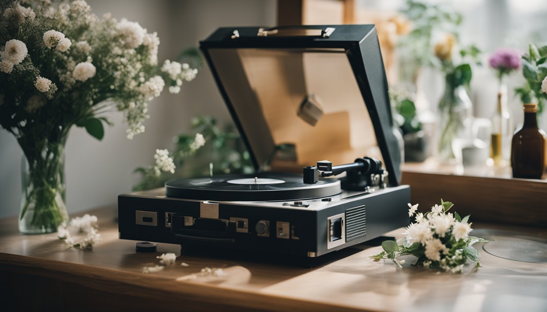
Can u tell how long the white flower sprig on table located at x=435, y=241 is
A rough figure will do. 0.2 metres.
Tell me if the clear glass bottle located at x=501, y=131 would slide into a 0.02 metres opening without touching the sides. (Y/N) N
Measure the turntable platter for me, longest side. A rough figure will do. It measures roughly 0.3 metres.
Please tell me whether the turntable platter or the clear glass bottle located at x=501, y=131 is farther from the camera. The clear glass bottle sits farther back.
Does the glass vase located at x=42, y=189 fit in 0.2 metres of space side to side? (Y/N) Y
